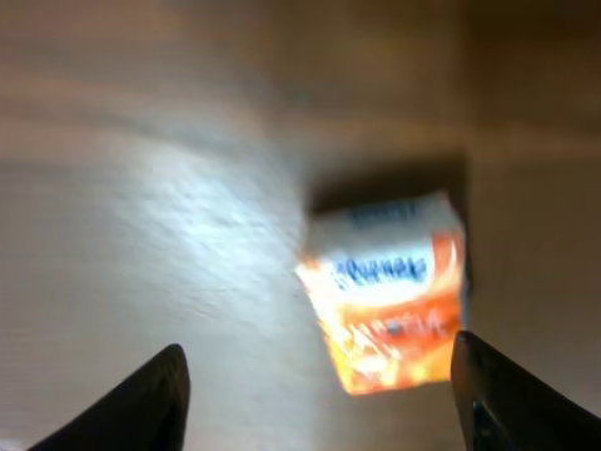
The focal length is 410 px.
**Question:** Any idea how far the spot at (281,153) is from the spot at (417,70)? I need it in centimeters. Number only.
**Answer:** 5

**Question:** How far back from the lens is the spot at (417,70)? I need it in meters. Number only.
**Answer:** 0.13

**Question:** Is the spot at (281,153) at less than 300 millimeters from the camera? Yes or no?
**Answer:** yes

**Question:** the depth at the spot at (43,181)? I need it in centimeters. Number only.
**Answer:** 14

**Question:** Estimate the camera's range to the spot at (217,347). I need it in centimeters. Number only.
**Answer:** 19

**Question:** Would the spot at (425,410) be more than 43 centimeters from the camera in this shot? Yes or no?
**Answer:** no

